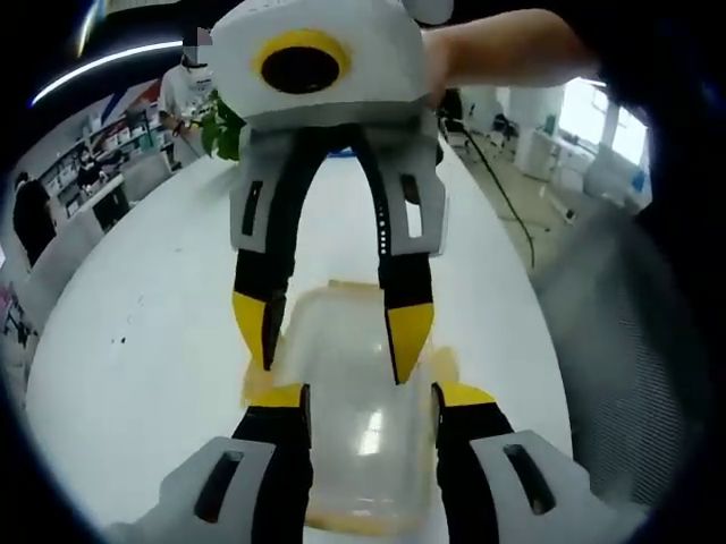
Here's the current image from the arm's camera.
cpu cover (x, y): no cpu cover visible
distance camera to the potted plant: 42.3 cm
